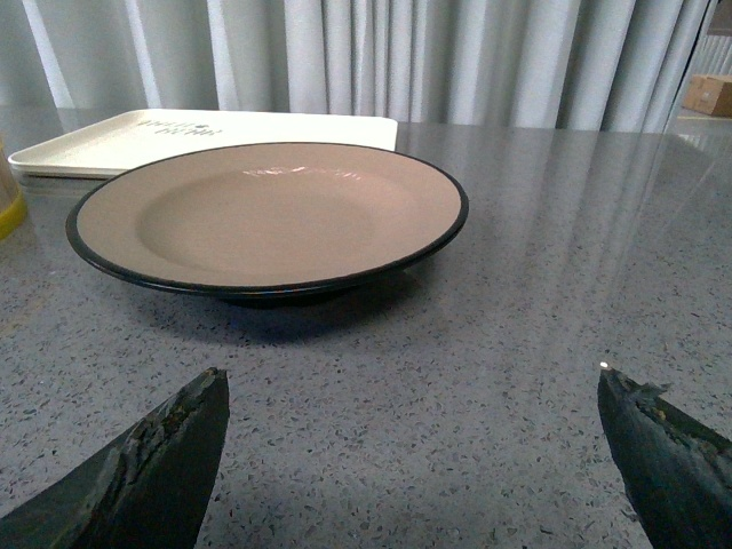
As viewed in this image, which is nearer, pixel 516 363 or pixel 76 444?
pixel 76 444

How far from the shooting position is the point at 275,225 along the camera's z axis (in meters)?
0.301

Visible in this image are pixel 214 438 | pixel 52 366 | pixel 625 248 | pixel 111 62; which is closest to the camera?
pixel 214 438

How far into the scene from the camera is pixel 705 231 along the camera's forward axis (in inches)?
13.96

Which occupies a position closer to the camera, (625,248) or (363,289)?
(363,289)

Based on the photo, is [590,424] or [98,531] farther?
[590,424]

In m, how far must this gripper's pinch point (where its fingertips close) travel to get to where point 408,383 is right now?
0.105

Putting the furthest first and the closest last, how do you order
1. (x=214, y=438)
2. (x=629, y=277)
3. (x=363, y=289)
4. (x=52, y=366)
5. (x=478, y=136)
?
(x=478, y=136) > (x=629, y=277) > (x=363, y=289) > (x=52, y=366) > (x=214, y=438)

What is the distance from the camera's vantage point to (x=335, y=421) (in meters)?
0.183

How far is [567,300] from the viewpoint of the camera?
26.5cm

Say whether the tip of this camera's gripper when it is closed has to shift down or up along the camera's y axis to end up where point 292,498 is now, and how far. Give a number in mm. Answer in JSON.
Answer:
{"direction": "down", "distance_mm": 51}

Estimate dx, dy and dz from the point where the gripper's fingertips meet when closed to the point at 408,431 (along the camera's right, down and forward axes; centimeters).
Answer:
(0.9, 3.7, 7.8)

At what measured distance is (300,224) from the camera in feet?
0.984

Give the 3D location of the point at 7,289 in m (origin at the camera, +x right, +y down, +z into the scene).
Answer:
(-0.212, 0.006, 0.266)

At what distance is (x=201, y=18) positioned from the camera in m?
0.661

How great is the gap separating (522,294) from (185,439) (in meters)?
0.227

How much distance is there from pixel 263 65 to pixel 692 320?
2.124ft

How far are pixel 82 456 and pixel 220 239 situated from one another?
15.0 centimetres

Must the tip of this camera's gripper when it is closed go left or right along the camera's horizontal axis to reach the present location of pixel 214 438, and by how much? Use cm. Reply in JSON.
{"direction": "left", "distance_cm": 3.9}

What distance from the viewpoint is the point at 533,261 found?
1.007 feet

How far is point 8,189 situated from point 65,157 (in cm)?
18.3

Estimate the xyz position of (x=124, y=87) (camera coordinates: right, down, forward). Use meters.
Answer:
(-0.395, -0.314, 0.736)

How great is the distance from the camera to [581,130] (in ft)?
2.133

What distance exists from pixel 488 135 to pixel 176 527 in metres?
0.630

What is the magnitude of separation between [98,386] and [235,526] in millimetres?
98

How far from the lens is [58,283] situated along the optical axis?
0.272 meters

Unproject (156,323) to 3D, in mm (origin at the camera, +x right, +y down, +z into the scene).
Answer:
(-110, 23, 238)
